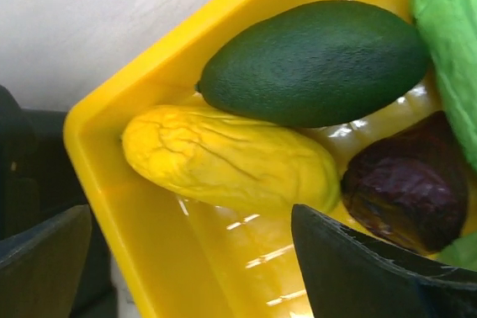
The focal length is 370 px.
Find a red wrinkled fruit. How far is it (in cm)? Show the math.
Location: (404, 181)
Endpoints: (384, 139), (438, 250)
Span in pixels = √((438 - 384)² + (250 - 139)²) = 123 px
Real span ≈ 4.9 cm
Depth = focal length · real span / span in pixels = 370 · 4.9 / 123 = 14.7 cm
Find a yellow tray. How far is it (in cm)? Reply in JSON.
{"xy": [206, 257], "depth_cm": 23.0}
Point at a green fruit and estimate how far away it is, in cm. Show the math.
Location: (320, 64)
Endpoints: (208, 102), (417, 32)
Span in pixels = √((417 - 208)² + (102 - 32)²) = 220 px
Real span ≈ 9.5 cm
Depth = focal length · real span / span in pixels = 370 · 9.5 / 220 = 16.0 cm
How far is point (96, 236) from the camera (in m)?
0.248
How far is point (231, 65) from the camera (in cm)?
17.0
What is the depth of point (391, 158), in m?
0.151
